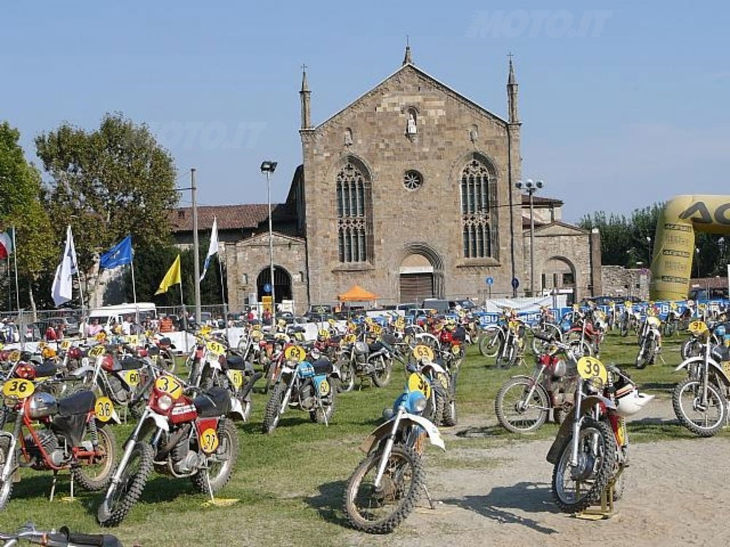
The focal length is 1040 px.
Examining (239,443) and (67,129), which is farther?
(67,129)

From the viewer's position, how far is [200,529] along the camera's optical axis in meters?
8.35

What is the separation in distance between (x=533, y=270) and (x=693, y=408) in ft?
133

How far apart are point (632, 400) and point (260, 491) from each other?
3536 millimetres

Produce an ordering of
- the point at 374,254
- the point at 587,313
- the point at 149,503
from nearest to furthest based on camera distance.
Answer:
the point at 149,503 < the point at 587,313 < the point at 374,254

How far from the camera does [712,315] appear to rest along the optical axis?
103 ft

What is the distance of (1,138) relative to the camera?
52531mm

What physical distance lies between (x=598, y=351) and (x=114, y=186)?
42.6m

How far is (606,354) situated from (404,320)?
693 cm

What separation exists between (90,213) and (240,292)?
10571 mm

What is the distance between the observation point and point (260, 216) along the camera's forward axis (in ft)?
241

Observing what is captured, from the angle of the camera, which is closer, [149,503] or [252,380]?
[149,503]

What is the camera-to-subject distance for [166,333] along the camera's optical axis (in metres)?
29.8

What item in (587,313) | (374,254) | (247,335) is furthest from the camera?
(374,254)

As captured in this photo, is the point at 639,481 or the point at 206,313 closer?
the point at 639,481

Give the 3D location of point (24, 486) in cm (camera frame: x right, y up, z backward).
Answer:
(-346, -216, -1055)

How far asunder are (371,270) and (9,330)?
27832 millimetres

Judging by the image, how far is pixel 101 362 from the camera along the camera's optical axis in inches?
601

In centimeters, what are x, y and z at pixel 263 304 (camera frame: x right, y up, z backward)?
(-480, -147, -4928)

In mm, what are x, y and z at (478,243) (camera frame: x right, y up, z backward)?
(6513, 1696, -59500)

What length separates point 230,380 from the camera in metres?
15.0

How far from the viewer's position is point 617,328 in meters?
37.9

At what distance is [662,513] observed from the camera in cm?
841
